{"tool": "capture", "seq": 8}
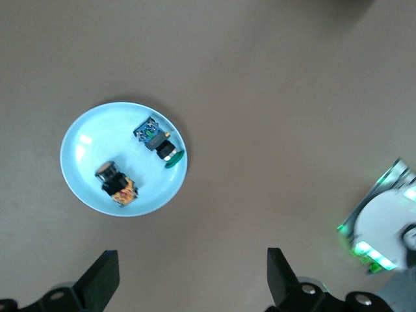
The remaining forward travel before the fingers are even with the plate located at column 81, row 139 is 22 centimeters.
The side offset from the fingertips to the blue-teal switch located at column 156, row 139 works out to 7 centimeters to the left.
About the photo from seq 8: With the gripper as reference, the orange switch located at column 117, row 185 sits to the left.
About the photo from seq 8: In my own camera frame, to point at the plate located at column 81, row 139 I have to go up.
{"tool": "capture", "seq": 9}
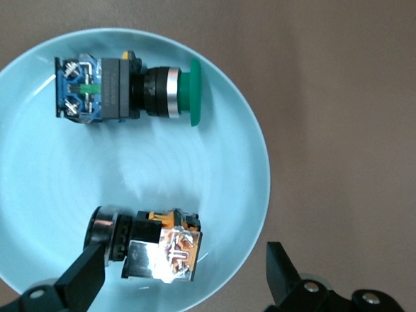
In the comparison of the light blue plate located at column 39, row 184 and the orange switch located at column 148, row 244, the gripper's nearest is the orange switch.
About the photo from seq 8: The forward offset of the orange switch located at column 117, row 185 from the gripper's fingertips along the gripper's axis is 22 centimeters.
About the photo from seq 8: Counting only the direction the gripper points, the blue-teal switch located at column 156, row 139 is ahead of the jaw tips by 21 centimeters.
